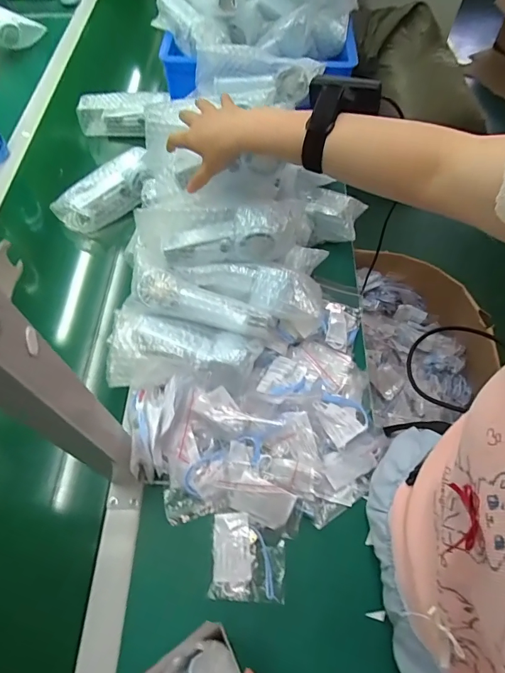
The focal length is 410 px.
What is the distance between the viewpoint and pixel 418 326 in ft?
3.91

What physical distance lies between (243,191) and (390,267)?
72.2 cm

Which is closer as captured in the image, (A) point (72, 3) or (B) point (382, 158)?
(B) point (382, 158)

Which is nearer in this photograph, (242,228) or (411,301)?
(242,228)

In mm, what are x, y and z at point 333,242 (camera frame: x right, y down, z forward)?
(138, -161, 707)

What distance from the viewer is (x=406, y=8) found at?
1.52 metres

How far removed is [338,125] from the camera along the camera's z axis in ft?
1.29

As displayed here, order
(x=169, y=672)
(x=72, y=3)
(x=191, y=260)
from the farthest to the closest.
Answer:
(x=72, y=3), (x=191, y=260), (x=169, y=672)

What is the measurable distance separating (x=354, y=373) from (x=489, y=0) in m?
2.29

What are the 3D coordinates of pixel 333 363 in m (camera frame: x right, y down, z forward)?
(0.113, 0.037, 0.577)

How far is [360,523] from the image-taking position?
0.50 metres

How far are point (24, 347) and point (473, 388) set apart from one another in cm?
116.4

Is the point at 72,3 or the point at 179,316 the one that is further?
the point at 72,3

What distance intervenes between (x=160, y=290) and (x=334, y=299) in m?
0.28

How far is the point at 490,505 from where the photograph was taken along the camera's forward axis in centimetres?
21.9

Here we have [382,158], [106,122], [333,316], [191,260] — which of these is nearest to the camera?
[382,158]

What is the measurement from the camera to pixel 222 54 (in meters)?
0.64

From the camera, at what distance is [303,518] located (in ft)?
1.63

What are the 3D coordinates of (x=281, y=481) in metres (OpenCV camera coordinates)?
(0.034, 0.174, 0.496)

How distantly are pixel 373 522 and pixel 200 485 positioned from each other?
0.20 meters

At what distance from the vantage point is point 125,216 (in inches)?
29.64

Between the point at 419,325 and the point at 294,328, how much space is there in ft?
2.44

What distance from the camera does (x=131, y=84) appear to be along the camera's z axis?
1533mm
